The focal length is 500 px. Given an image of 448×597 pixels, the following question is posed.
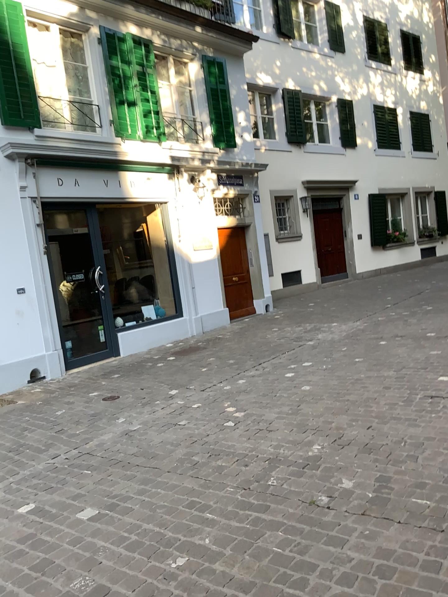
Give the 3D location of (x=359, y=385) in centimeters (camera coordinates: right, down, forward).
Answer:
(132, 90, 481)

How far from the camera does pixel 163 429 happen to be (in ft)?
14.3

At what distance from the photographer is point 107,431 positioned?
4.49 m

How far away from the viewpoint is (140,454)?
149 inches

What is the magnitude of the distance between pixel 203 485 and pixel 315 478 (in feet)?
2.26

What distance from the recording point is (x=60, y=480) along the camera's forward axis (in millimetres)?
3514

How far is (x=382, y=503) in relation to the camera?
257 centimetres

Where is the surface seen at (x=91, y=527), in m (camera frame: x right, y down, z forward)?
(-0.73, 1.31, 2.77)

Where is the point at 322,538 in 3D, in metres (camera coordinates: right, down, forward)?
(0.46, 1.15, 2.33)

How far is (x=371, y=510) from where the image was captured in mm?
2516

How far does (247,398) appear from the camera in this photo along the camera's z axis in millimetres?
4957

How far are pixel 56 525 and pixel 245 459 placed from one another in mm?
1250

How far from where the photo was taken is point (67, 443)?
4301mm

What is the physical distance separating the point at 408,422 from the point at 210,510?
1697mm

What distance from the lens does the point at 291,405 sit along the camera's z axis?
449 centimetres
